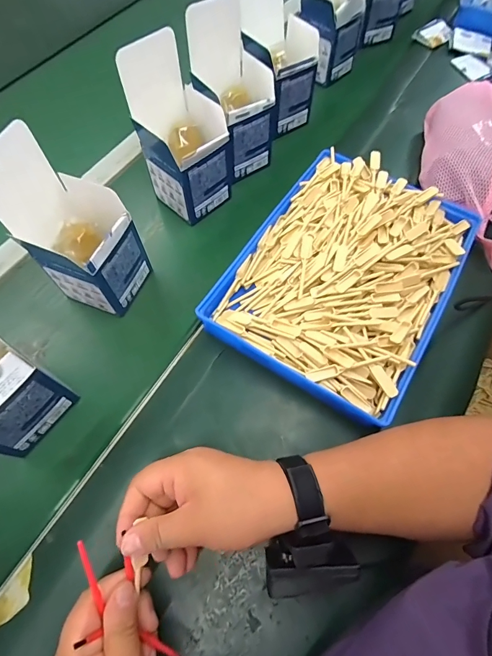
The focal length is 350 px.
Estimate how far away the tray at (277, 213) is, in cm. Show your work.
Edges: (452, 203), (350, 419)
Physical size ≈ 29.5 cm
Size in the image = √((452 - 350)² + (419 - 203)²) = 239 px
Distance = focal length · physical size / size in the image = 350 · 29.5 / 239 = 43.2 cm
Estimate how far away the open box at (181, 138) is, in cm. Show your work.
Edges: (150, 33), (208, 213)
Physical size ≈ 23.7 cm
Size in the image = √((208 - 150)² + (213 - 33)²) = 189 px
Distance = focal length · physical size / size in the image = 350 · 23.7 / 189 = 43.9 cm
